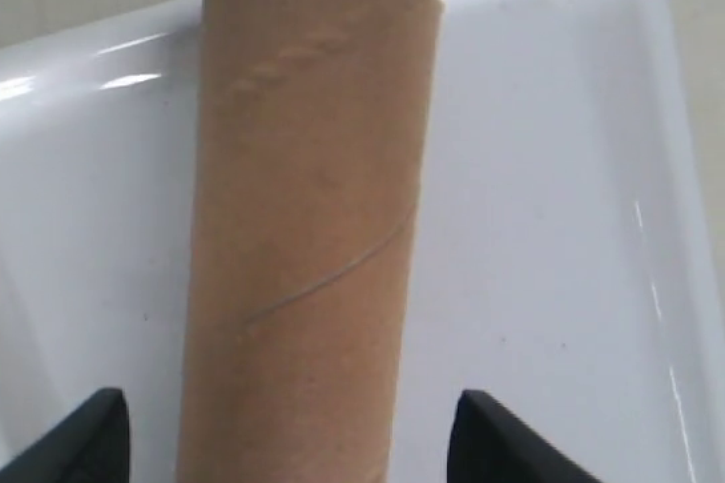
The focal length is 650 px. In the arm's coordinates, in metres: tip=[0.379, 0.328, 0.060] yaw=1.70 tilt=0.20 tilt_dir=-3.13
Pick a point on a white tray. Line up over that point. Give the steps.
White tray: pixel (540, 237)
Spot straight below the gripper: (286, 344)
Gap right in the image ≈ 0.067 m
Gap up in the image ≈ 0.031 m
Image right, in the arm's axes = (cos(yaw), sin(yaw)) = (cos(1.70), sin(1.70)) = (-0.129, 0.992)
Image up, in the arm's axes = (-sin(yaw), cos(yaw)) = (-0.992, -0.129)
Move = gap right · image right + gap up · image up = 0.067 · (-0.129, 0.992) + 0.031 · (-0.992, -0.129) = (-0.039, 0.062) m
Target = tip + move = (0.379, 0.328) + (-0.039, 0.062) = (0.340, 0.390) m
Distance to move = √((-0.039)² + 0.062²) = 0.073 m
Lined up to begin with (within 0.02 m)? 0.073 ≥ 0.02, so no
